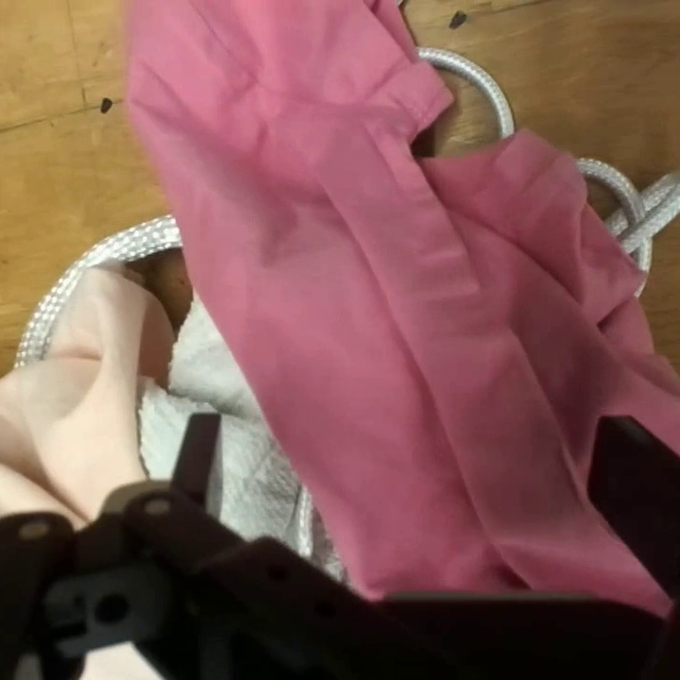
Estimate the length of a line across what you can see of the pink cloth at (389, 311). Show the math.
Actual size ~ 11.5 cm
Edges: (251, 386), (588, 205)
Size in pixels = sqrt((588 - 251)**2 + (386 - 205)**2) = 383 px
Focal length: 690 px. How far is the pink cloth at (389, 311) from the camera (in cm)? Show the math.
Distance from the camera = focal length * actual size / size in pixels = 690 * 11.5 / 383 = 20.7 cm
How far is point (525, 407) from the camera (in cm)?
17.8
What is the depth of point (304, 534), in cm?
19.8
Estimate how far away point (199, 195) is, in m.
0.234
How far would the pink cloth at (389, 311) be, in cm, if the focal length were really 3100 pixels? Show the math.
Distance from the camera = focal length * actual size / size in pixels = 3100 * 11.5 / 383 = 93.1 cm
